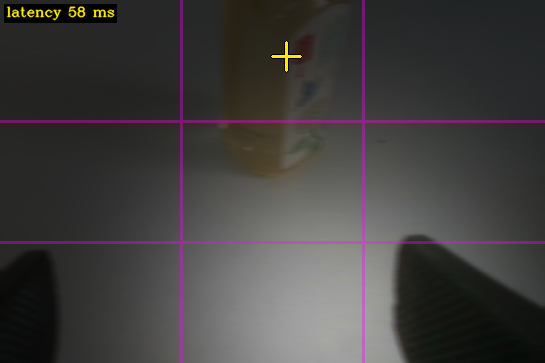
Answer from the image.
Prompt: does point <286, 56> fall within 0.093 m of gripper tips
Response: no

